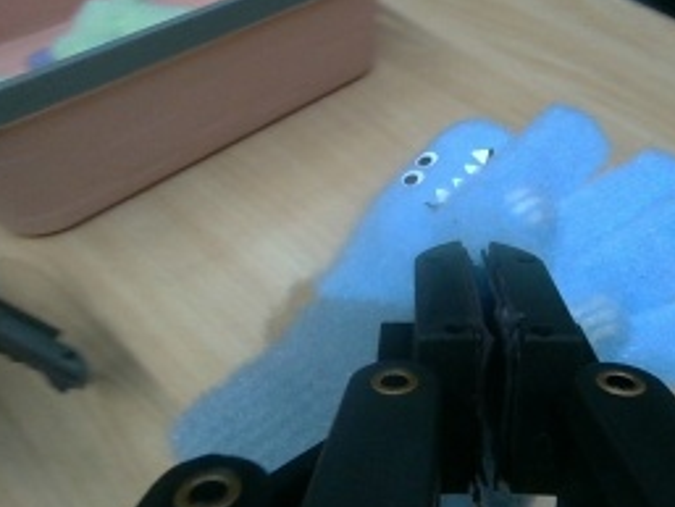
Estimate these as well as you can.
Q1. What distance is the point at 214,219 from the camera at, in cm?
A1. It's about 31.3 cm away.

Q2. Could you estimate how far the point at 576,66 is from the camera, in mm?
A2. I'd estimate 391 mm.

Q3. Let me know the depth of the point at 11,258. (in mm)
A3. It's 302 mm away.

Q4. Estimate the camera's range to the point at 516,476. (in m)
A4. About 0.076 m from the camera.

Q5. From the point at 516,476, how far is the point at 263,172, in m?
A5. Somewhere around 0.277 m.

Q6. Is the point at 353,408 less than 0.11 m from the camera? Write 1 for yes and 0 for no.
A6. 1

